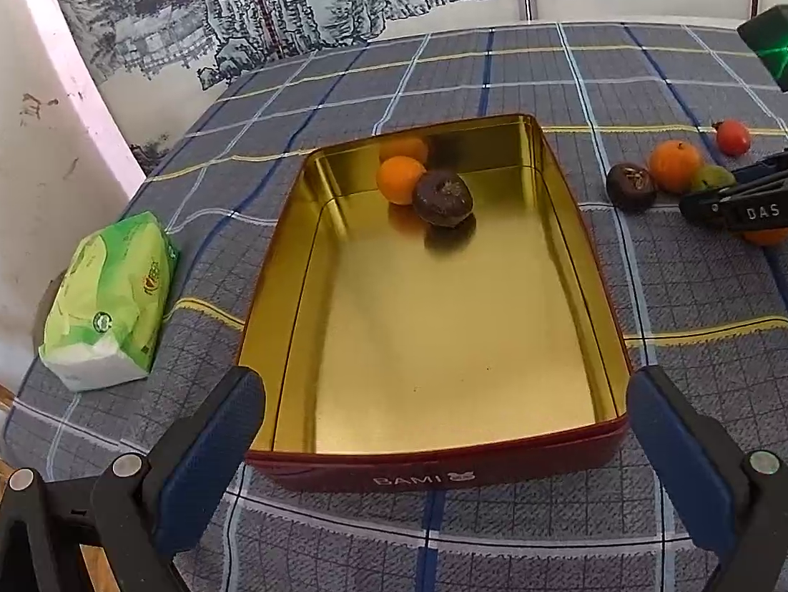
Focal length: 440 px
[request] Is the dark brown fruit at x=442, y=201 wider than a width of 0.067 m? Return a boolean.
[reply] False
[request] Compared with the green tissue pack, is the dark brown fruit at x=442, y=201 on the right or the left in the picture?
[reply] right
[request] On the screen, to get to the dark brown fruit at x=442, y=201, which vertical direction does the green tissue pack need to take?
[reply] up
